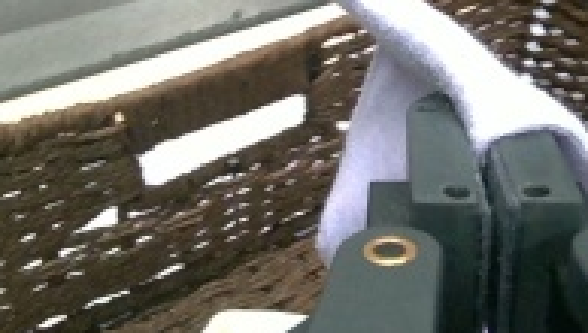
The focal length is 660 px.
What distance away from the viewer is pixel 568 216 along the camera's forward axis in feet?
0.250

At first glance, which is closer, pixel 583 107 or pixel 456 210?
pixel 456 210

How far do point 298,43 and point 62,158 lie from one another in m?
0.102

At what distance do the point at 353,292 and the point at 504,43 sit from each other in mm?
317

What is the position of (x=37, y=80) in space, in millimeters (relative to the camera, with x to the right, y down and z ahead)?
(-525, -185, 1460)

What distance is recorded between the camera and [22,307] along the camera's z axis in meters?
0.288

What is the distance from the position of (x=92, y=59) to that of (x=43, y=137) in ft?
4.353

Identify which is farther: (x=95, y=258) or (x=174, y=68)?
(x=174, y=68)

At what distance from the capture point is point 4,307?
28.3 centimetres

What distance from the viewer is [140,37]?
1.571m

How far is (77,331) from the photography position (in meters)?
0.310

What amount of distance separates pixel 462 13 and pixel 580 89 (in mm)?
79

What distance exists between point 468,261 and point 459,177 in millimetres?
11

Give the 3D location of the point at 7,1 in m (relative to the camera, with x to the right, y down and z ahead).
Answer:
(-0.684, -0.405, 1.688)

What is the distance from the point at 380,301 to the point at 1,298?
0.809 feet

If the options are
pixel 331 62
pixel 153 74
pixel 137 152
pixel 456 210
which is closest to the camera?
pixel 456 210

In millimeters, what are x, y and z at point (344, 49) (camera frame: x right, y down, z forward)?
(23, -53, 297)

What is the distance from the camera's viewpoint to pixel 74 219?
0.275 meters

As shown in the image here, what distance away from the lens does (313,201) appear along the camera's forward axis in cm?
34.0

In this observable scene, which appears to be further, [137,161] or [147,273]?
[147,273]

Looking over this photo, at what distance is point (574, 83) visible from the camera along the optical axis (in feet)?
1.109

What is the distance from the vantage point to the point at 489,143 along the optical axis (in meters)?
0.092

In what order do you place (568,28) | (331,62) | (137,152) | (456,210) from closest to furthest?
(456,210)
(137,152)
(331,62)
(568,28)
